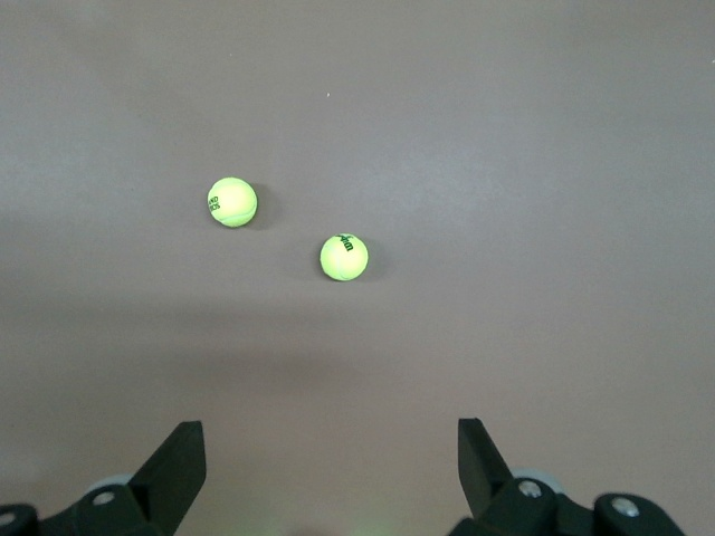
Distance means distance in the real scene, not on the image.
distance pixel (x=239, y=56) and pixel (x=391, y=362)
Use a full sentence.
Measured in 3D, the distance from pixel (x=239, y=56) to pixel (x=391, y=362) is 0.513 m.
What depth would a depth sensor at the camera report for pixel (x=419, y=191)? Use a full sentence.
The depth of pixel (x=419, y=191) is 0.652 m.
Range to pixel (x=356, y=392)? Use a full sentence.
In this image, the depth of pixel (x=356, y=392) is roughly 0.677 m.
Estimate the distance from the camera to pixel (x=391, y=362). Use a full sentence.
Pixel (x=391, y=362) lies at roughly 0.674 m from the camera.
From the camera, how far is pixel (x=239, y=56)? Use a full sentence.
In this image, the depth of pixel (x=239, y=56) is roughly 0.632 m.
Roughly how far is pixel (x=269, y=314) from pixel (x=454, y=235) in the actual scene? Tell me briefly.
Straight-line distance, pixel (x=269, y=314) to pixel (x=454, y=235): 0.307 m.
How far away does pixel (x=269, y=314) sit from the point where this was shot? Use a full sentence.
The distance between the lens and pixel (x=269, y=314) is 0.666 m.
